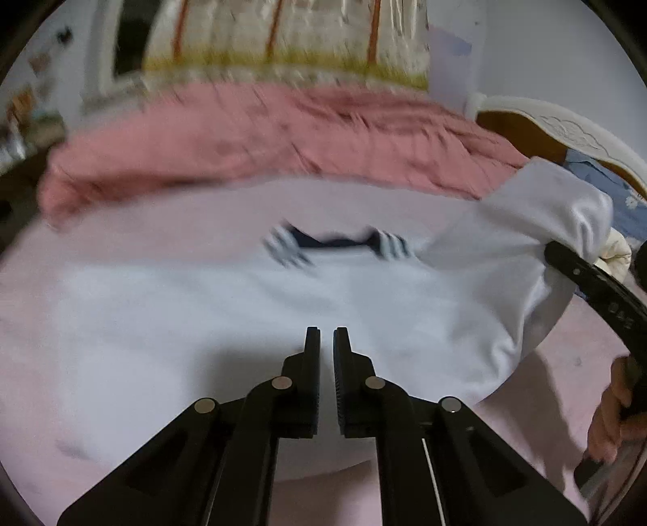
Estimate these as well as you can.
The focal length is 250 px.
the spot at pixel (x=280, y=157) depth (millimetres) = 531
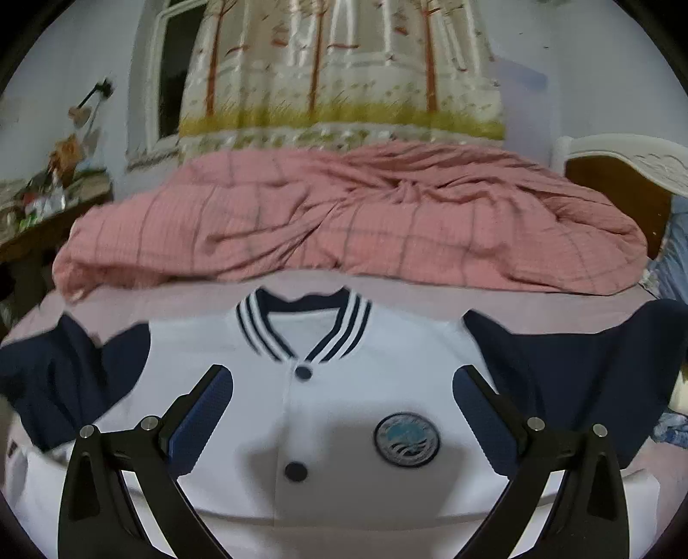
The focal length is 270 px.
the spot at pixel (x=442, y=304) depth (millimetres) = 375
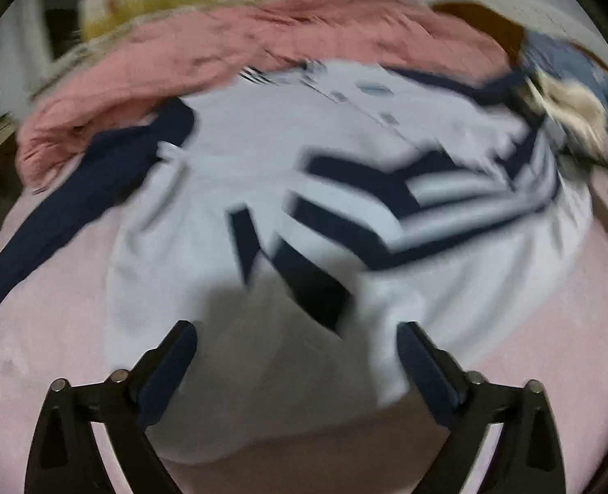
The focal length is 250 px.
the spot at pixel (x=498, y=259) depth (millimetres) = 119
